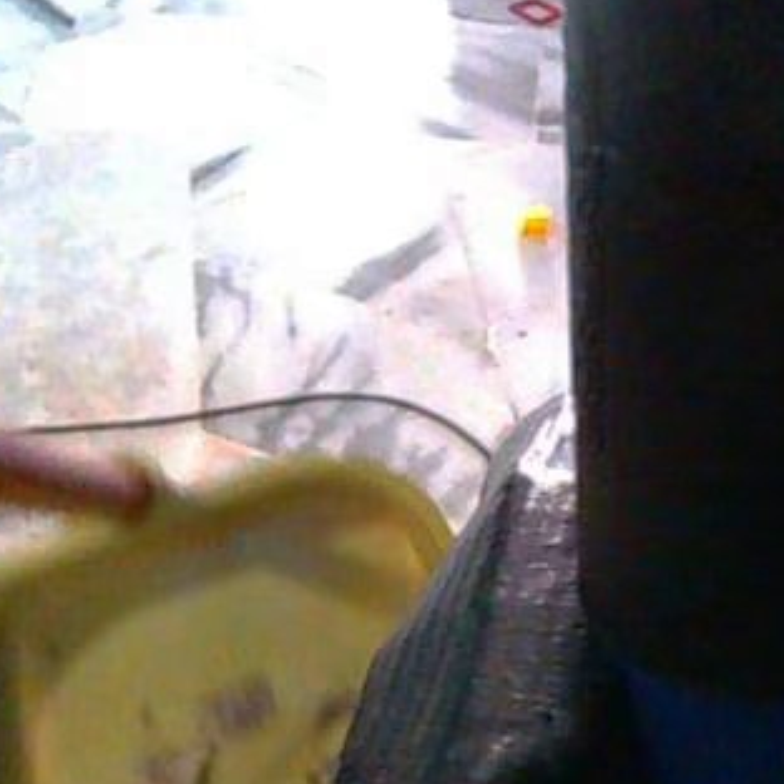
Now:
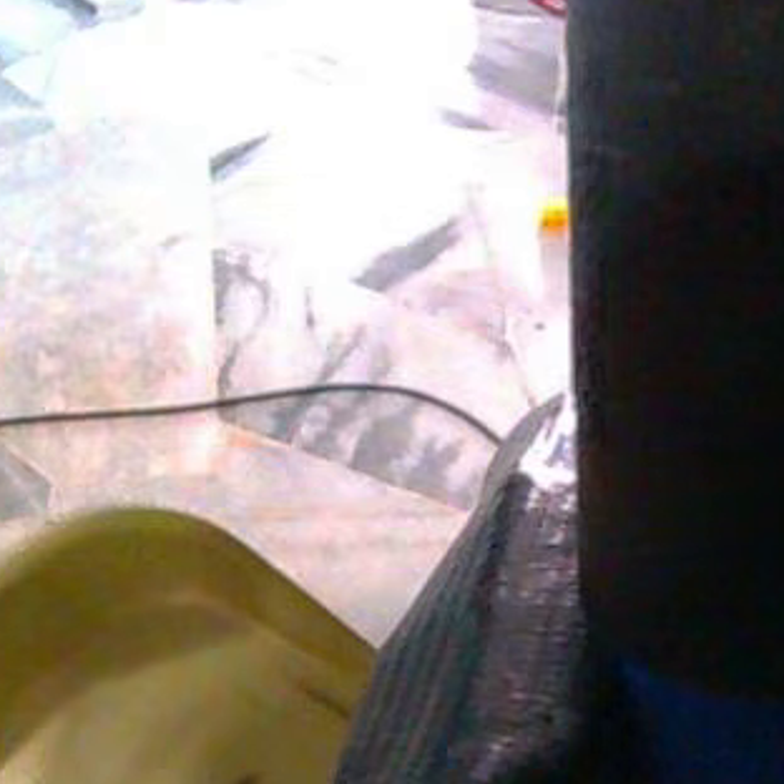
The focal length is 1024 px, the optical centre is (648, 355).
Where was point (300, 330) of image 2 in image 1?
[282, 340]
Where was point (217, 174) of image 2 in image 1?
[197, 186]
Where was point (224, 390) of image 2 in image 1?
[207, 401]
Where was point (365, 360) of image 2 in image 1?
[348, 369]
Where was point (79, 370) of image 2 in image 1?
[61, 383]
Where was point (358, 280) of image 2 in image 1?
[340, 290]
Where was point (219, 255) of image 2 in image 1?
[201, 266]
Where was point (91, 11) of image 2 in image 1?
[69, 24]
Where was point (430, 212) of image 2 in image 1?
[412, 221]
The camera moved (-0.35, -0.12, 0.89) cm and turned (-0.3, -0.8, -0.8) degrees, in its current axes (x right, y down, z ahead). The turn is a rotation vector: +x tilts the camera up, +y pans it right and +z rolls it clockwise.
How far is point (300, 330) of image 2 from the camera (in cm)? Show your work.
Same point in image 1: (282, 340)
Lens distortion: small
Without the rotation = (282, 340) rotated by (0.3, 0.8, 0.8) degrees = (298, 330)
Parallax in x = 298 - 300 = -2 px, too small to triangulate
Estimated depth ≈ 105.3 cm
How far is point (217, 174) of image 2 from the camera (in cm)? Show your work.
Same point in image 1: (197, 186)
Lens distortion: small
Without the rotation = (197, 186) rotated by (0.3, 0.8, 0.8) degrees = (216, 175)
Parallax in x = 216 - 217 = -1 px, too small to triangulate
Estimated depth ≈ 119.7 cm
